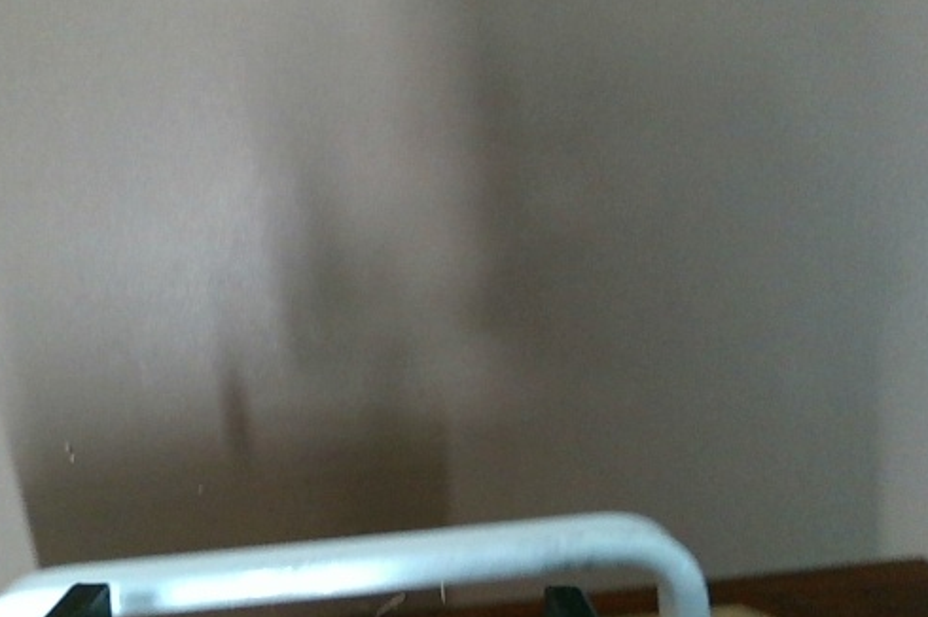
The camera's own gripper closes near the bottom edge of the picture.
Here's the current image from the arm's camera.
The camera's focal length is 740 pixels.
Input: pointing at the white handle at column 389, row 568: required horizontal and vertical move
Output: Right 1.4 cm, up 0.6 cm.
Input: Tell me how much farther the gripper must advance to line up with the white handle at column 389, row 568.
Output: 0.6 cm.
